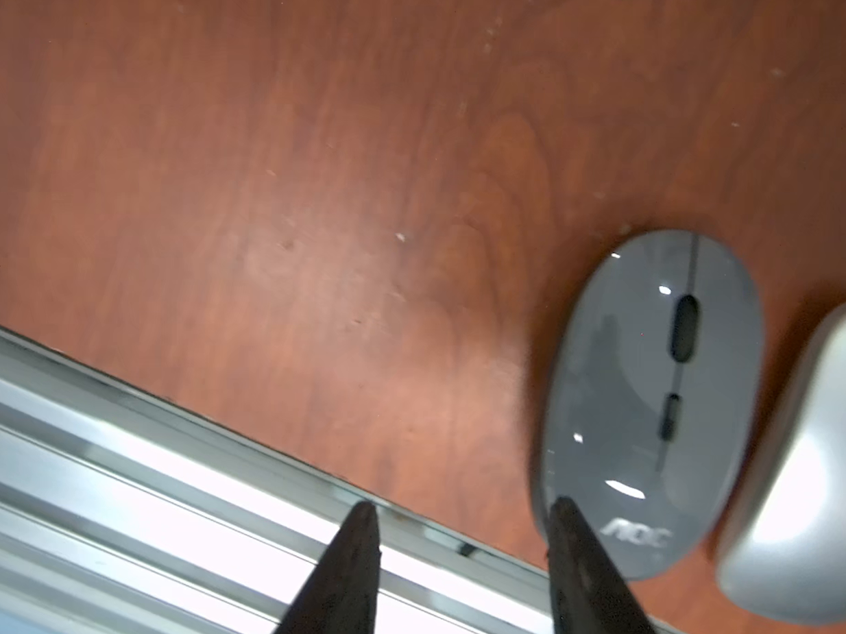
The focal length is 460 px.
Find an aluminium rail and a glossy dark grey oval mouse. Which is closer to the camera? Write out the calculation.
Aluminium rail: pixel (151, 469), depth ≈ 16.7 cm
Glossy dark grey oval mouse: pixel (645, 404), depth ≈ 14.0 cm
Compare the depths: 14.0 < 16.7
Answer: glossy dark grey oval mouse
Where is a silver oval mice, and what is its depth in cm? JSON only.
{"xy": [843, 476], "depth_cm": 14.0}
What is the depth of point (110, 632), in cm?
18.0
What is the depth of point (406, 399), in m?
0.16
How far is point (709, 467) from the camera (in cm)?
14.2
